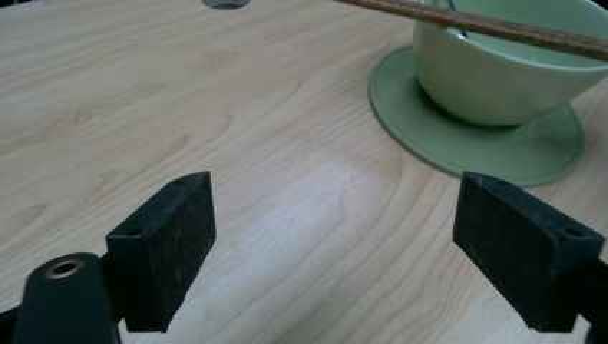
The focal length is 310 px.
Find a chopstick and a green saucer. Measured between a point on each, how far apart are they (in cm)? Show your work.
Chopstick: at (559, 40), depth ≈ 16.2 cm
Green saucer: at (528, 154), depth ≈ 20.9 cm
Offset across the image ≈ 5.9 cm
Depth offset = 20.9 - 16.2 = 4.7 cm
Distance = sqrt(offset across the image^2 + depth offset^2) = sqrt(5.9^2 + 4.7^2) = 7.5 cm
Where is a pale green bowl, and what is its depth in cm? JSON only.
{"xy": [499, 82], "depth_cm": 17.0}
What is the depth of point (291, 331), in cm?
14.0
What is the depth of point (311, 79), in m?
0.249
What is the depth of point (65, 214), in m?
0.166
